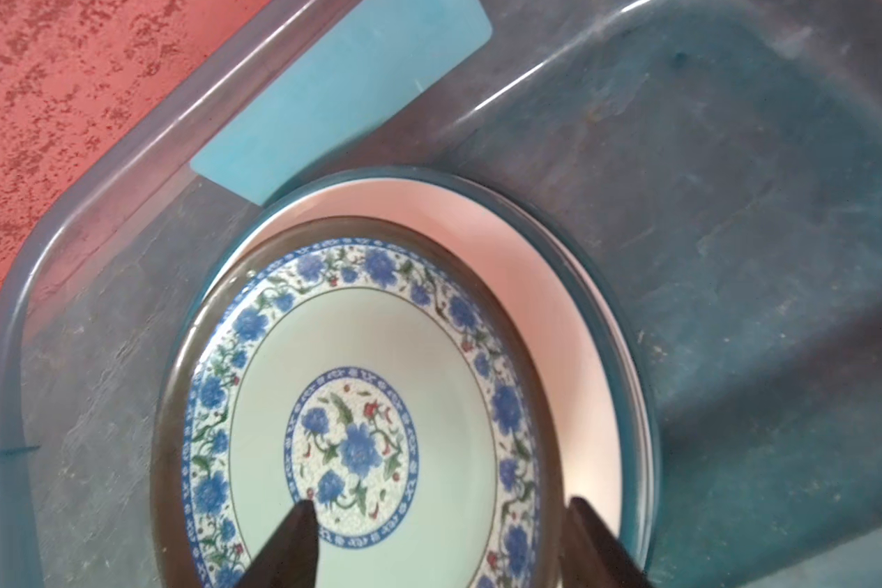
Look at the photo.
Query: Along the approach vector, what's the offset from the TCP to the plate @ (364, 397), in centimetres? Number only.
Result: 6.2
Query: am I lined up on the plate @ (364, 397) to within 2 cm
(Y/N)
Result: N
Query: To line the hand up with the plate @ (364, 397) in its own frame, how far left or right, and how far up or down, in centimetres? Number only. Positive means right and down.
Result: -2.1, 2.3
